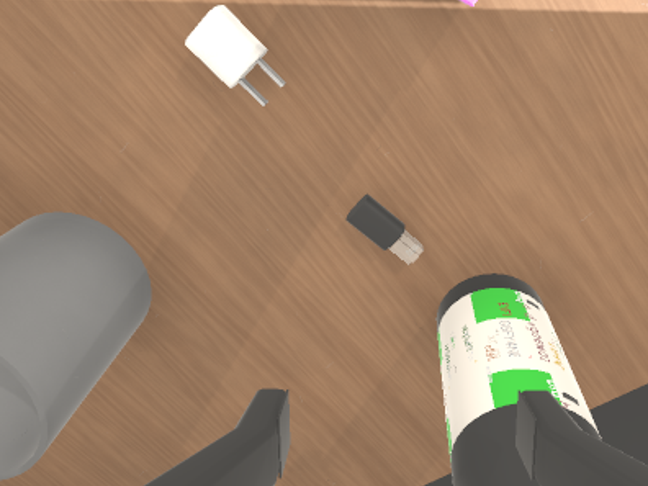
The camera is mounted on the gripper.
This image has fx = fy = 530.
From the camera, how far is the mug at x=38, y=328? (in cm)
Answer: around 23.6 cm
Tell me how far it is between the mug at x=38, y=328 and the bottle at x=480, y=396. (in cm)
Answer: around 18.6 cm
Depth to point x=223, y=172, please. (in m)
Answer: around 0.280 m
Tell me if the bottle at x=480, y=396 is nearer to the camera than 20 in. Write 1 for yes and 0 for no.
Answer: 1
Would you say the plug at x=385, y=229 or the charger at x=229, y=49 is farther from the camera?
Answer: the plug
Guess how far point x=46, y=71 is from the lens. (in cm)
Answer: around 26.8 cm
